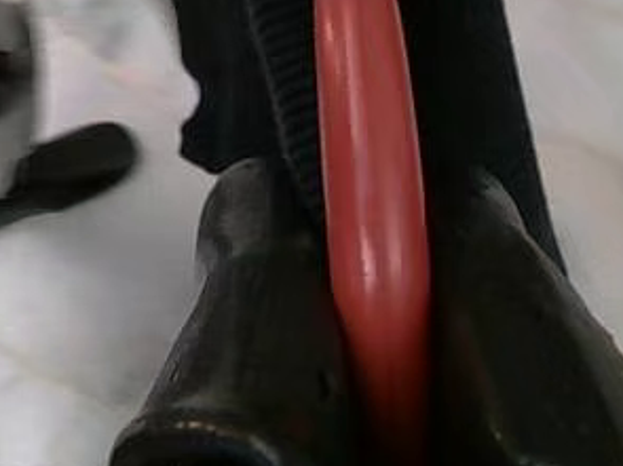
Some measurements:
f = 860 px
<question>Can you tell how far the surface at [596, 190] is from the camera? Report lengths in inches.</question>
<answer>Roughly 32 in</answer>
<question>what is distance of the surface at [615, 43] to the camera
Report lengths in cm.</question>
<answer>Roughly 85 cm</answer>
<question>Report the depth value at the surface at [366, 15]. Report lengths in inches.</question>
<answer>Roughly 3 in</answer>
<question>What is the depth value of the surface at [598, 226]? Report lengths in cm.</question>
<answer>Roughly 81 cm</answer>
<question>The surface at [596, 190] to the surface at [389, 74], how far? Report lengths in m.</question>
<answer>Roughly 0.79 m</answer>
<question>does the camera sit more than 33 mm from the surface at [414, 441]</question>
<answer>Yes</answer>
